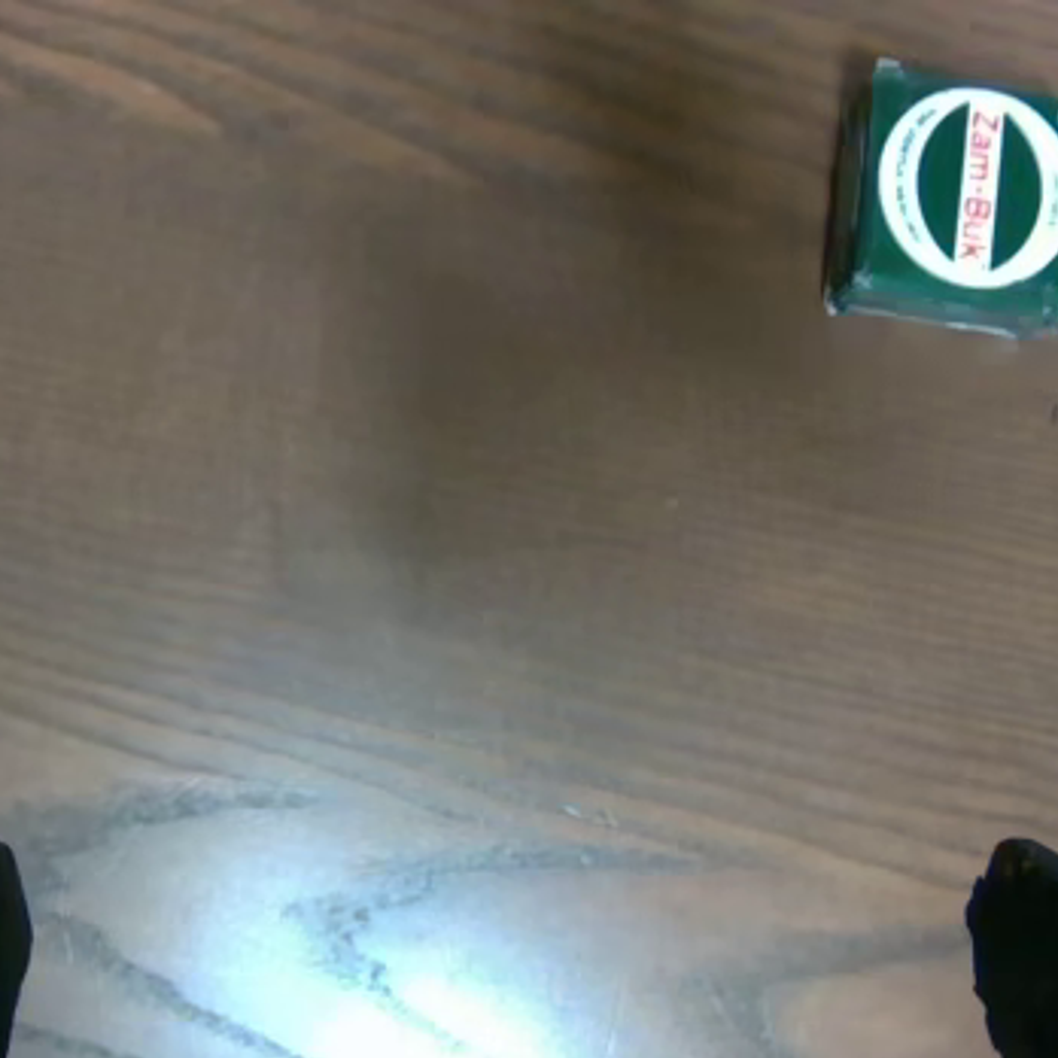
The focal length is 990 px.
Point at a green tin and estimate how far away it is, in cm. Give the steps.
Pixel: (959, 183)
Opposite edges: (945, 319), (974, 84)
Size in pixels = sqrt((974 - 945)^2 + (319 - 84)^2) = 237 px
True size: about 6.4 cm
Depth = focal length * true size / size in pixels = 990 * 6.4 / 237 = 26.7 cm
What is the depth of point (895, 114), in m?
0.267
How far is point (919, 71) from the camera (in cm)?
29.4
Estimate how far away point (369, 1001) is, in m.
0.273
